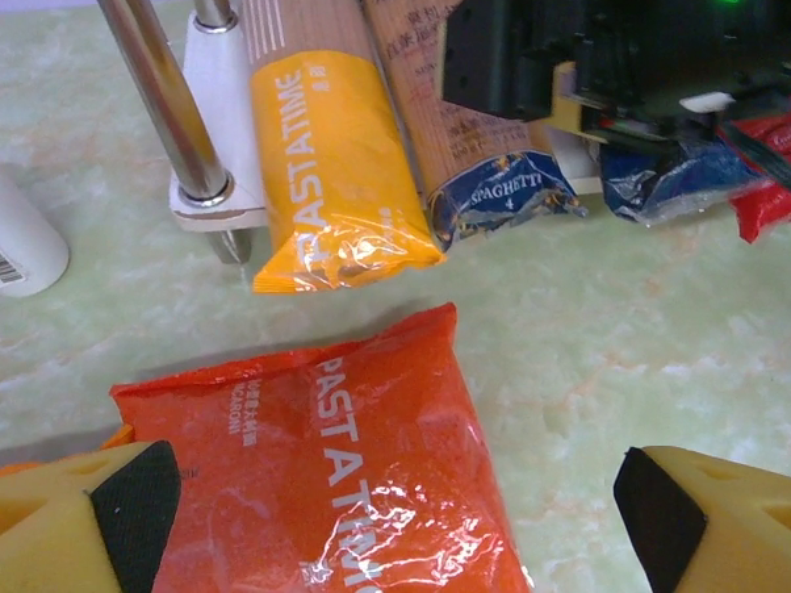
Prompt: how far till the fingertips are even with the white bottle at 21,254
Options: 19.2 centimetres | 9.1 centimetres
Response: 19.2 centimetres

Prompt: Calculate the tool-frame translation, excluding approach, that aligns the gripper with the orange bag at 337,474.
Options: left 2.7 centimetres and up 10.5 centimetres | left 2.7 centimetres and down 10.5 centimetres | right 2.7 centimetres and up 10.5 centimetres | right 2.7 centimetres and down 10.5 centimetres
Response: left 2.7 centimetres and down 10.5 centimetres

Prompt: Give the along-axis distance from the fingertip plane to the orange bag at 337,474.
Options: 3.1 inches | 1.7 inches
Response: 3.1 inches

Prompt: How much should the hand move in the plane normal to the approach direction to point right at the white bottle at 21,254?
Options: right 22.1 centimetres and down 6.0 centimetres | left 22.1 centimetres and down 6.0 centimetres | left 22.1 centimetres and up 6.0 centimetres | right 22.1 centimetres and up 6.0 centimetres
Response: left 22.1 centimetres and down 6.0 centimetres

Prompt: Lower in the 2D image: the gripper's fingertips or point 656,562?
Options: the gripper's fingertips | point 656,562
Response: point 656,562

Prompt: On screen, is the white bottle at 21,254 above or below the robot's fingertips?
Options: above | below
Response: above

